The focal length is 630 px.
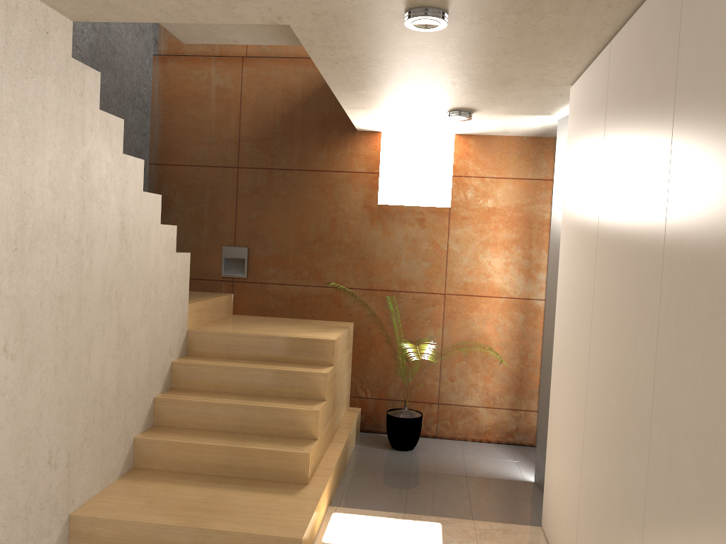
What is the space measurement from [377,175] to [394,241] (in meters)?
0.57

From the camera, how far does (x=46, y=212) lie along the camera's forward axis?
8.96 ft

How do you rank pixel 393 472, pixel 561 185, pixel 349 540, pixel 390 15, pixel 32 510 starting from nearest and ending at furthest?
1. pixel 390 15
2. pixel 32 510
3. pixel 349 540
4. pixel 561 185
5. pixel 393 472

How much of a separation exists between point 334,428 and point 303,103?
266 cm

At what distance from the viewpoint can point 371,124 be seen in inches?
193

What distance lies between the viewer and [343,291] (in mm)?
4960

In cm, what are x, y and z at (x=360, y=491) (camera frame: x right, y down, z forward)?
(-2, 141, 404)

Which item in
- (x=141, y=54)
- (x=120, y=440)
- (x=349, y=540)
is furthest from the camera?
(x=141, y=54)

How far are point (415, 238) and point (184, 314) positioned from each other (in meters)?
1.96

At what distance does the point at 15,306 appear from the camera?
2567mm

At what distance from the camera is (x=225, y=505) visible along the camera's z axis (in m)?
3.24

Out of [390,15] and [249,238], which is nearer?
[390,15]

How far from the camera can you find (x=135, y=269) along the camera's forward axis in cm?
359

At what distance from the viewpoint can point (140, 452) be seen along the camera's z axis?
12.1ft

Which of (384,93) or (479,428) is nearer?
(384,93)

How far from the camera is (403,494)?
4.03 m

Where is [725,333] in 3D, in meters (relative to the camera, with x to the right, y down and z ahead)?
(0.87, 0.15, 1.50)

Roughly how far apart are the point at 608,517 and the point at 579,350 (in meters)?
0.81

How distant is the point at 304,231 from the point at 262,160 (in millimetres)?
698

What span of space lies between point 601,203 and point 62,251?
94.7 inches

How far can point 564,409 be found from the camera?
317 cm

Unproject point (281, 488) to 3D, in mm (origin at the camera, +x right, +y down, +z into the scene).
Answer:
(-456, 1206, 3502)
